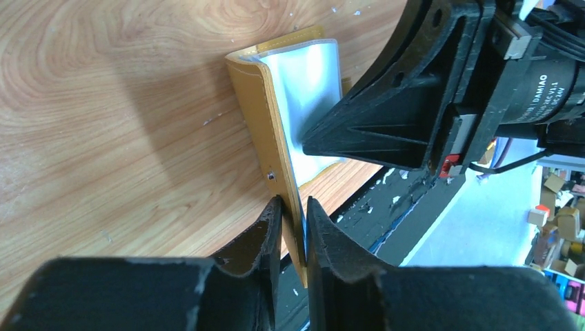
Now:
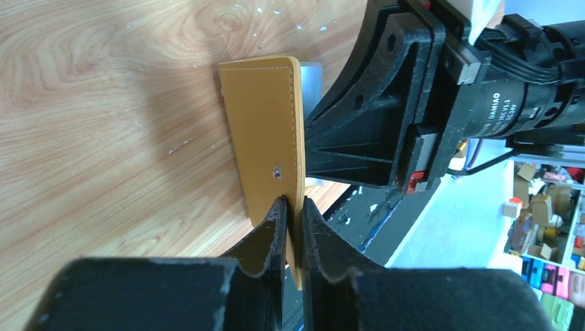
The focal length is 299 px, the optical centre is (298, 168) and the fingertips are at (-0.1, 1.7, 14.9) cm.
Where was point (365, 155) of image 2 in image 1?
[400, 136]
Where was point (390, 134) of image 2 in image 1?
[425, 116]
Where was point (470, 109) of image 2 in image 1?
[514, 88]
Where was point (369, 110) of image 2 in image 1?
[408, 88]
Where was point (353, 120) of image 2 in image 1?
[391, 98]
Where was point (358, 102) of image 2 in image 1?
[398, 79]
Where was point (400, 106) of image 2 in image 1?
[440, 85]
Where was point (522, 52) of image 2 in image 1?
[576, 32]
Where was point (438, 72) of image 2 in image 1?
[484, 49]
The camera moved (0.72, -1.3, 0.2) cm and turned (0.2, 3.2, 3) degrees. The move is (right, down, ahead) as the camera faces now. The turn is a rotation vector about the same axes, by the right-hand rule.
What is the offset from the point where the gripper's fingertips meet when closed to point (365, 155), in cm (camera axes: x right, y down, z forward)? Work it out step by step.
In image 1: (400, 136)
Lens distortion: small
Without the rotation = (400, 136) rotated by (-0.2, -3.2, -3) degrees = (380, 133)
Shift in y = 133 - 155 = -22 px
Pixels from centre = 133 - 168 = -35 px
Depth = (focal length * move down - pixels from centre * move ahead) / shift = (299 * (-1.3) - (-35) * 0.2) / (-22) = (-388.7 - (-7)) / (-22) = -381.7 / (-22) = 17.3 cm
Right of the camera = (x - centre x) * depth / focal length = (365 - 298) * 17.3 / 299 = 3.9 cm
Down from the camera = (y - centre y) * depth / focal length = (155 - 168) * 17.3 / 299 = -0.8 cm
From the fingertips = (right, down, depth) - fingertips = (3.9, -0.8, 17.3) - (-0.1, 1.7, 14.9) = (4.0, -2.5, 2.4) cm
Between the fingers? no
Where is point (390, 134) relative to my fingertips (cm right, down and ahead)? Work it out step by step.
In image 1: (425, 116)
Lens distortion: small
Without the rotation = (425, 116) rotated by (-0.2, -3.2, -3) degrees = (403, 112)
Shift in y = 112 - 134 = -22 px
Pixels from centre = 112 - 168 = -56 px
Depth = (focal length * move down - pixels from centre * move ahead) / shift = (299 * (-1.3) - (-56) * 0.2) / (-22) = (-388.7 - (-11.2)) / (-22) = -377.5 / (-22) = 17.2 cm
Right of the camera = (x - centre x) * depth / focal length = (390 - 298) * 17.2 / 299 = 5.3 cm
Down from the camera = (y - centre y) * depth / focal length = (134 - 168) * 17.2 / 299 = -2.0 cm
From the fingertips = (right, down, depth) - fingertips = (5.3, -2.0, 17.2) - (-0.1, 1.7, 14.9) = (5.4, -3.7, 2.3) cm
Between the fingers? no
